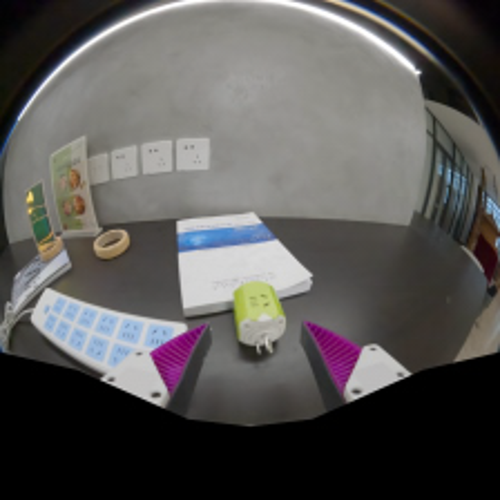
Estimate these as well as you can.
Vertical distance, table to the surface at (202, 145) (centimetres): 21.6
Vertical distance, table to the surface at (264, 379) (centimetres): 0.0
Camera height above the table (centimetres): 23.4
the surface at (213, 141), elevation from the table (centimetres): 22.6
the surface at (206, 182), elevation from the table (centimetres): 11.0
